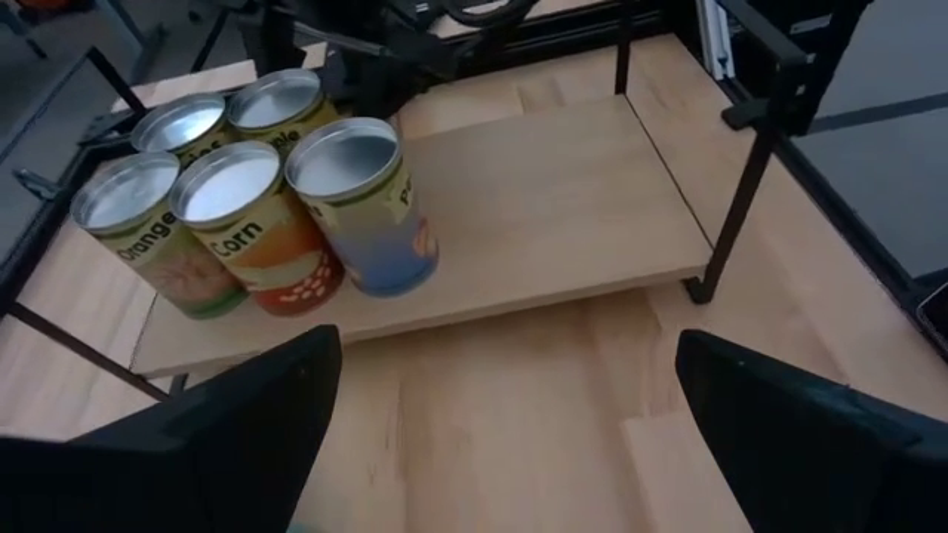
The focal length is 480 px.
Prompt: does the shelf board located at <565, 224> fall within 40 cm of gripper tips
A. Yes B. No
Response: A

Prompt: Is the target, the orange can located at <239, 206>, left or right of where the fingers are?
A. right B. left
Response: B

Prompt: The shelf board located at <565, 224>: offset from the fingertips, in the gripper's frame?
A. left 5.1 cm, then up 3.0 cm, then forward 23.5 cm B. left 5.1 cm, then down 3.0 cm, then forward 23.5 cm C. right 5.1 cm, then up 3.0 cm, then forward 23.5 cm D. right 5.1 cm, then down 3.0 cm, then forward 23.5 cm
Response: D

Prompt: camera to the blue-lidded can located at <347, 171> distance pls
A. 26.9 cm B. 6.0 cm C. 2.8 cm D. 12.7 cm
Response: A

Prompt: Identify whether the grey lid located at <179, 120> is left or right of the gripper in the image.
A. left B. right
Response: A

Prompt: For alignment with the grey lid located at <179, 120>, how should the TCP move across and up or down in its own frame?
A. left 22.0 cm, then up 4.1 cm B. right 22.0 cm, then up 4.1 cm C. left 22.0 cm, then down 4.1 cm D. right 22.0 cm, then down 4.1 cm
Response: A

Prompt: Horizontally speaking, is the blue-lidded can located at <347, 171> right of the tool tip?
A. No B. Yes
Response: A

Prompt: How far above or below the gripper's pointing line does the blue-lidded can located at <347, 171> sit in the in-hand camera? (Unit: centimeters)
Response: Up 1.6 cm

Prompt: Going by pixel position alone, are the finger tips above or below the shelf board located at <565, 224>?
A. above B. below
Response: B

